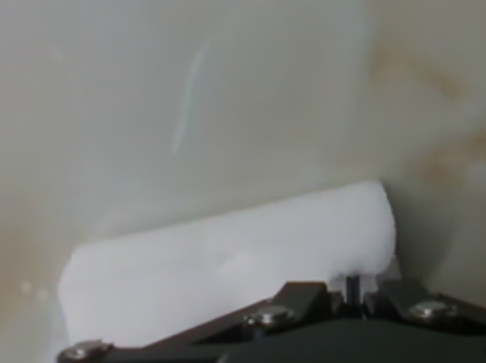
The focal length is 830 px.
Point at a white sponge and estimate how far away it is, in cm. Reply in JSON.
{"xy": [151, 283], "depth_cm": 23.4}
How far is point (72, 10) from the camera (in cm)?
25.9
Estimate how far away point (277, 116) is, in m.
0.269
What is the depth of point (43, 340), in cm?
27.6
